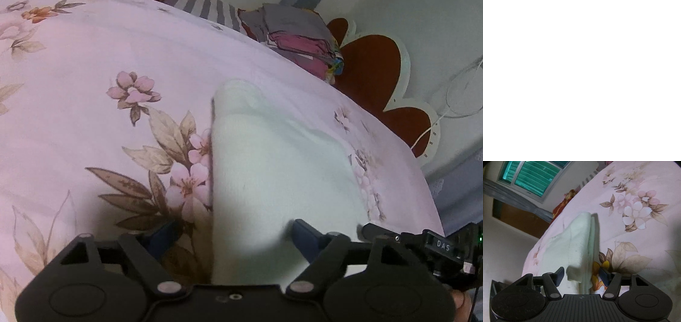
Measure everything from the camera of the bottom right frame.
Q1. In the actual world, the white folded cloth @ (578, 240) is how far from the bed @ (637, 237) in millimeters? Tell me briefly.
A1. roughly 104 mm

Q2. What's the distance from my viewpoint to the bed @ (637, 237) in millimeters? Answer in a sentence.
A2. Its depth is about 118 mm.

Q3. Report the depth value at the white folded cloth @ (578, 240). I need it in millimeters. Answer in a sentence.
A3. It's roughly 171 mm from the lens.

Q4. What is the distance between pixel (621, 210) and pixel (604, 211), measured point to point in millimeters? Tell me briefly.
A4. Around 47 mm.

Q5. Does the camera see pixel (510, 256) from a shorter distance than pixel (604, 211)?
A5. No.

